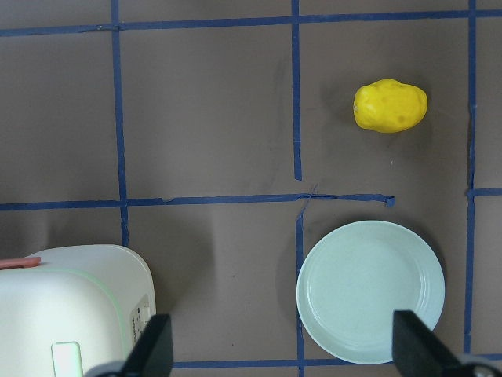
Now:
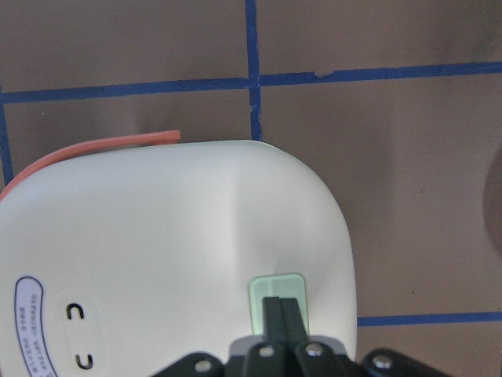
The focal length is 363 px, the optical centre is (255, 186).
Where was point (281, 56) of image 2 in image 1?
[141, 187]
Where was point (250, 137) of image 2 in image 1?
[121, 239]
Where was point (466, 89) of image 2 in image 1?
[259, 211]
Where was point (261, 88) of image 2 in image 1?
[128, 207]
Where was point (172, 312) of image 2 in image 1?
[18, 360]
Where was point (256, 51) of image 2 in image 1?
[125, 184]
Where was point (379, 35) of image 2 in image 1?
[202, 177]
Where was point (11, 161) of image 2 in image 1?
out of view
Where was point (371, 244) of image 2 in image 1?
[203, 311]
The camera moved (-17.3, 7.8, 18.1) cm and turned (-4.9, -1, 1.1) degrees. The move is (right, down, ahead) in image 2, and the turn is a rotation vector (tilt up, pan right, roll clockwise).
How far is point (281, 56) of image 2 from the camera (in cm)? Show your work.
In image 1: (141, 187)
Lens distortion: small
Corrected for the turn = (141, 187) rotated by (4.9, 1, -1.1) degrees = (147, 158)
Parallax in x = 147 − 281 = -134 px
Pixels from centre = 147 − 255 = -108 px
Depth = (focal length × move right − pixels from centre × move ahead) / parallax = (363 × (-17.3) − (-108) × 18.1) / (-134) = (-6279.9 − (-1954.8)) / (-134) = -4325.1 / (-134) = 32.3 cm
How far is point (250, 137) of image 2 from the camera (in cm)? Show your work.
In image 1: (121, 239)
Lens distortion: small
Corrected for the turn = (121, 239) rotated by (4.9, 1, -1.1) degrees = (130, 210)
Parallax in x = 130 − 250 = -120 px
Pixels from centre = 130 − 255 = -125 px
Depth = (focal length × move right − pixels from centre × move ahead) / parallax = (363 × (-17.3) − (-125) × 18.1) / (-120) = (-6279.9 − (-2262.5)) / (-120) = -4017.4 / (-120) = 33.5 cm
